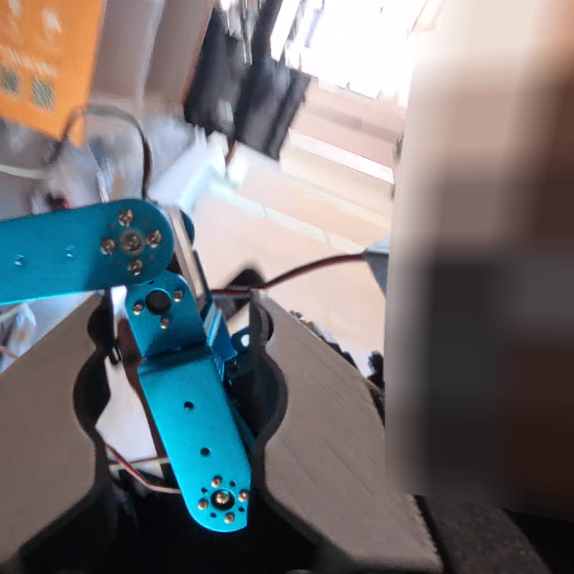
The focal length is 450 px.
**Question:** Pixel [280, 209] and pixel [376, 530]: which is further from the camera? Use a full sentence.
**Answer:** In terms of distance to the camera, between pixel [280, 209] and pixel [376, 530] the larger belongs to pixel [280, 209].

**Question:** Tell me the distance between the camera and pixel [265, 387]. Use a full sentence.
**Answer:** From the viewpoint of this photo, pixel [265, 387] is 107 mm away.

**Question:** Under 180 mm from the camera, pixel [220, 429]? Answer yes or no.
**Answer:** Yes

